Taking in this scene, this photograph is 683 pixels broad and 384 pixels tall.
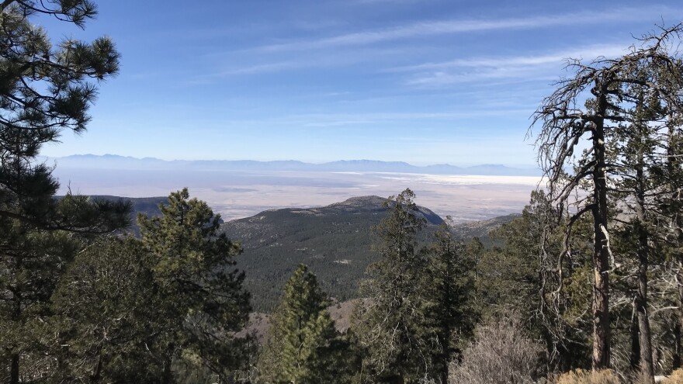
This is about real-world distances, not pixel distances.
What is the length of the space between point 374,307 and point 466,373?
704 cm

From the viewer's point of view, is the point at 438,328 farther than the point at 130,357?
Yes

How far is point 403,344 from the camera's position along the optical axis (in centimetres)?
1794

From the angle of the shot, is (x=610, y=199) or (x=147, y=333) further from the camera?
(x=147, y=333)

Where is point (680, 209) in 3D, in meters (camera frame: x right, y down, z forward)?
(8.55, 0.43, 9.42)

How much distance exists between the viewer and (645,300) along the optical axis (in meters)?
10.6

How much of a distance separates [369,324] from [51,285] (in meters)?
13.6

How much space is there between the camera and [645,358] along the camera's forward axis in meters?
9.62

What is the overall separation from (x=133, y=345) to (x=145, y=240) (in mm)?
5354

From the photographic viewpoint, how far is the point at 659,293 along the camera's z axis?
11234 mm

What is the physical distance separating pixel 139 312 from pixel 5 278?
3902 millimetres

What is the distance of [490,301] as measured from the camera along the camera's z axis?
25.3 meters

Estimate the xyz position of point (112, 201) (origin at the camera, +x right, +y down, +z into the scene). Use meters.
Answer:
(-6.01, 0.24, 9.78)

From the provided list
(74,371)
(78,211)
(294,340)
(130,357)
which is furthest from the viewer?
(294,340)

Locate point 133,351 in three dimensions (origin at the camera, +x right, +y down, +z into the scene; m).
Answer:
(-7.16, 5.51, 12.88)

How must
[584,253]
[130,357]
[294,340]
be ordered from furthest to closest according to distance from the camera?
1. [294,340]
2. [584,253]
3. [130,357]

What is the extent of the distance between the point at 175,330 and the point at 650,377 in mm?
14508

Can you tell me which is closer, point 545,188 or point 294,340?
point 545,188

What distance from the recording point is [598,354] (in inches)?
268

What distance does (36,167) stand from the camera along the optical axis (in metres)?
8.37

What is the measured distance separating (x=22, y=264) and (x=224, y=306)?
7629mm

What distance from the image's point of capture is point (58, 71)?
28.7ft

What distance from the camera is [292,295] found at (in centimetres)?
2375
